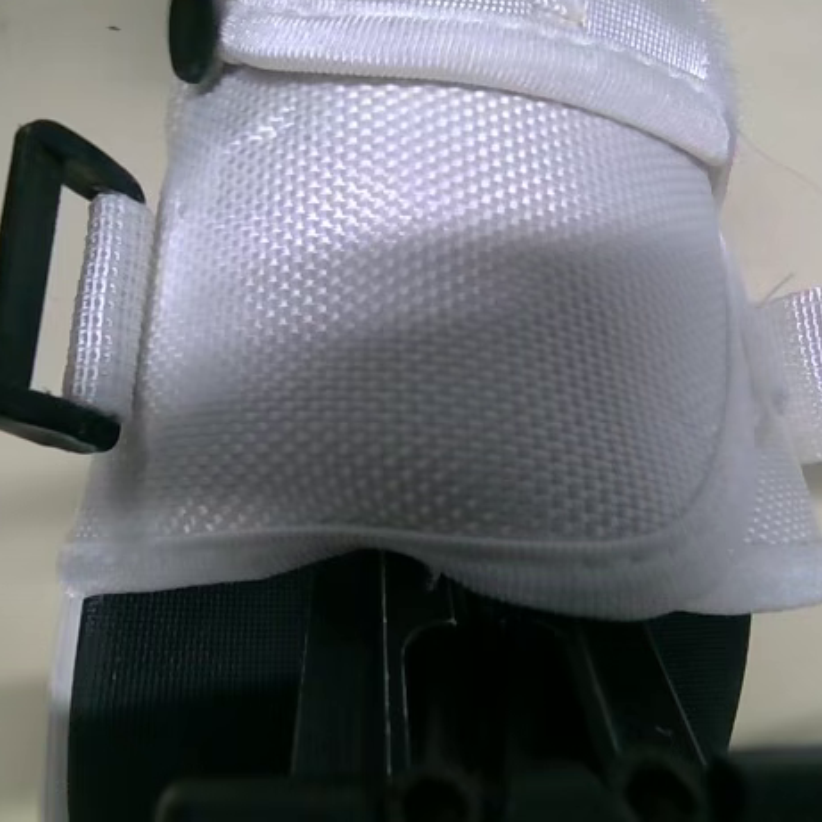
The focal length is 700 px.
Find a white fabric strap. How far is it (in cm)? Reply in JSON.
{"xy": [120, 232], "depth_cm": 6.9}
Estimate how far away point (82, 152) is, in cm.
6.9
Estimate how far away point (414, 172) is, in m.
0.069
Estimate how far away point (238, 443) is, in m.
0.065
